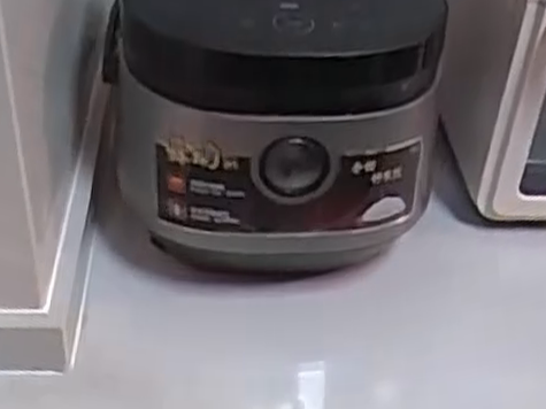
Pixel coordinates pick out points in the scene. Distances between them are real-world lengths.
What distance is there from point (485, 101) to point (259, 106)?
21.6 cm

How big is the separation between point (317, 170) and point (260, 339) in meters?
0.191

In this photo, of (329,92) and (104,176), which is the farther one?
(104,176)

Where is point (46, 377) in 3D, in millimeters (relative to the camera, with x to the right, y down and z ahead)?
(-177, 135, 657)

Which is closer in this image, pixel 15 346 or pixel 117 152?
pixel 15 346

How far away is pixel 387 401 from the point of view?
823 millimetres

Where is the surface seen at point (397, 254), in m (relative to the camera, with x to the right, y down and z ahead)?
(0.114, 0.046, 0.776)

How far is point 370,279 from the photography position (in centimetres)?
78.0

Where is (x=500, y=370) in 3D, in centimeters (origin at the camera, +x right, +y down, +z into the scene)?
(22.8, 16.7, 84.9)

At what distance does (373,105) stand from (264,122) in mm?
91

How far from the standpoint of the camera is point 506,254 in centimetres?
82.5

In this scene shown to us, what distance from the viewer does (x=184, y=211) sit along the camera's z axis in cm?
69.6

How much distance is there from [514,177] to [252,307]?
10.50 inches

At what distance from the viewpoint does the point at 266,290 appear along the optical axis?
767 mm

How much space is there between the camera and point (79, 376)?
0.662 meters

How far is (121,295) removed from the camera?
73.4cm

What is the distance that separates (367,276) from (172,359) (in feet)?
0.628

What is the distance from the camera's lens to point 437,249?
79.7cm

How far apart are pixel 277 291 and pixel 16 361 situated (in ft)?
0.779

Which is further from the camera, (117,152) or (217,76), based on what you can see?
(117,152)

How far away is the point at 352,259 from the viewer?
0.738 meters
